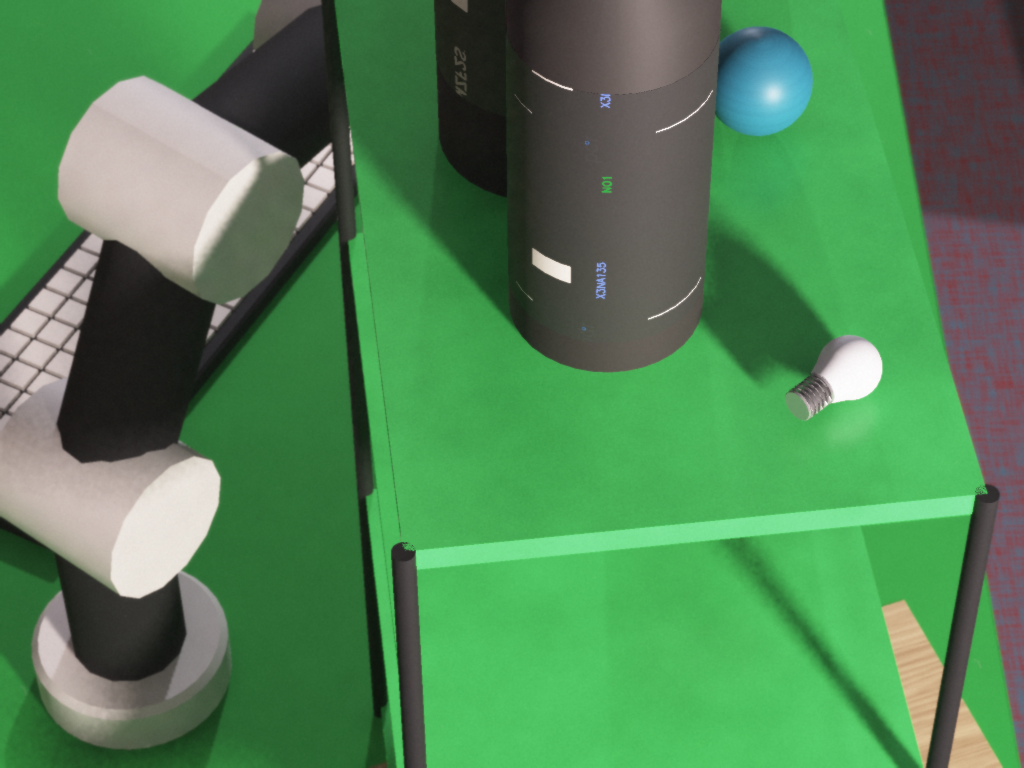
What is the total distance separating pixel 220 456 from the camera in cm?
167.0

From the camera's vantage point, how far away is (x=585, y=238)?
3.046 feet

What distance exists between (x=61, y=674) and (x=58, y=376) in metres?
0.236

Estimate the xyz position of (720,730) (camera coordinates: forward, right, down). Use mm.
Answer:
(1093, 80, 133)

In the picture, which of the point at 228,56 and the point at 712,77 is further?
the point at 228,56

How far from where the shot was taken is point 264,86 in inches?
55.52

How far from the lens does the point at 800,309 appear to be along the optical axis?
995 mm

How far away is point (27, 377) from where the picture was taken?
1.689m

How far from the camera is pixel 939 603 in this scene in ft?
5.231

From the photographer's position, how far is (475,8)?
0.973 metres

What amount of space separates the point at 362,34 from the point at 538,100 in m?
0.213

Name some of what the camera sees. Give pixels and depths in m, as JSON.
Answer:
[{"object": "ball", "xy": [761, 81], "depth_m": 1.024}]

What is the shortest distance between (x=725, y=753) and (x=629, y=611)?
76 mm

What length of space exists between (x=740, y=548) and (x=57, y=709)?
20.23 inches

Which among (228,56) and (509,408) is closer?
(509,408)

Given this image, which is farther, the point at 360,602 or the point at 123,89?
the point at 360,602

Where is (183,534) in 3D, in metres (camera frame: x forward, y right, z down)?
(1.445, -0.167, 0.076)

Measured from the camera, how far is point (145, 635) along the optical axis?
4.907ft
